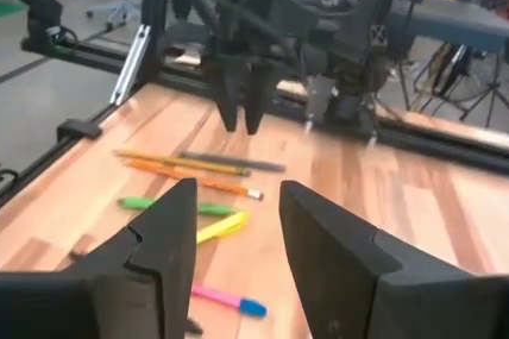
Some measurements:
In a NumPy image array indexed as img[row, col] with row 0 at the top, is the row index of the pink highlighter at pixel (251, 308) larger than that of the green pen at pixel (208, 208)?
yes
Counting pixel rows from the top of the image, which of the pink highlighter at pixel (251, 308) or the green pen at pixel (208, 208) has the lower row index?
the green pen
